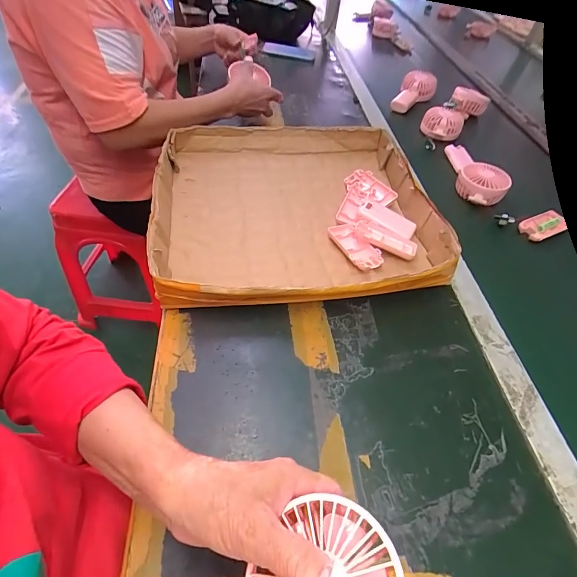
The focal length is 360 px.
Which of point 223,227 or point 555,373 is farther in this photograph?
point 555,373

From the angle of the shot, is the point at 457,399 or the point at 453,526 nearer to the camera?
the point at 453,526

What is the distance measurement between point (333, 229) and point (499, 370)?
288 millimetres

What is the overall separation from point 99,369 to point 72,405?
34 millimetres

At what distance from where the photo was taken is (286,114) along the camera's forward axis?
2.548 feet

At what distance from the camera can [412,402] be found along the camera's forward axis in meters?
0.40

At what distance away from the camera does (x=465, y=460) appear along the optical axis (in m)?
0.37

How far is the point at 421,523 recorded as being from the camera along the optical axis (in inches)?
13.06

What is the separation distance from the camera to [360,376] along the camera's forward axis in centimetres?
41.9

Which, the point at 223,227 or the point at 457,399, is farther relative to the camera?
the point at 223,227

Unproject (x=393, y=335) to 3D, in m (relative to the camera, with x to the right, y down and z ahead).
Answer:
(0.134, 0.060, 0.458)

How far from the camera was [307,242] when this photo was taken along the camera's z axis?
54.1cm

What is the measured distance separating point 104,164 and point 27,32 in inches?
9.43

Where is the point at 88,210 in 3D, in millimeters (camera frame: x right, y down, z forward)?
(-529, -206, 939)

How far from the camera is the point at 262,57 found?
39.18 inches

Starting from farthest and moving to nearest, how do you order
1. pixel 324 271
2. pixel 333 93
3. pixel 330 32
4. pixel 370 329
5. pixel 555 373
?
pixel 330 32 > pixel 333 93 > pixel 555 373 > pixel 324 271 > pixel 370 329

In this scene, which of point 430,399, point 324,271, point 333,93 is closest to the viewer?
point 430,399

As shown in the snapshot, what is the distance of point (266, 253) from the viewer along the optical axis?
1.739 ft

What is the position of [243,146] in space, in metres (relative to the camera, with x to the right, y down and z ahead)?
(-0.083, -0.259, 0.650)

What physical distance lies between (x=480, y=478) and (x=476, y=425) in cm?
5.4

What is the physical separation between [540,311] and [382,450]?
17.41 inches

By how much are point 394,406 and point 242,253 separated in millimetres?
286

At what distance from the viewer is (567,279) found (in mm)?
596
